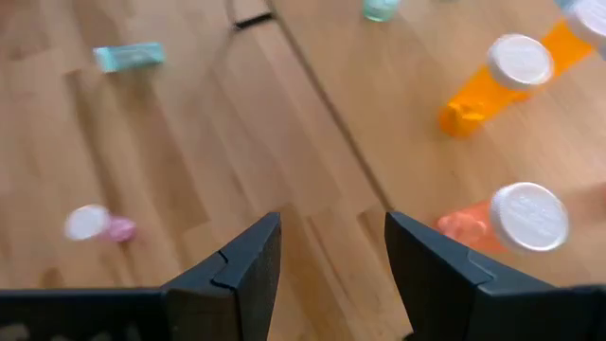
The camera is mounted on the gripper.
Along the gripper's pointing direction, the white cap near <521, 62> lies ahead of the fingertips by 4.9cm.
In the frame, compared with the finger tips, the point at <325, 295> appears lower.
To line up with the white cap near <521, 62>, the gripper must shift right.
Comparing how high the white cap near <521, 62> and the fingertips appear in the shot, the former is higher.
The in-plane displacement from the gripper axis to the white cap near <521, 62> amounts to 8.5cm right and 5.3cm up.
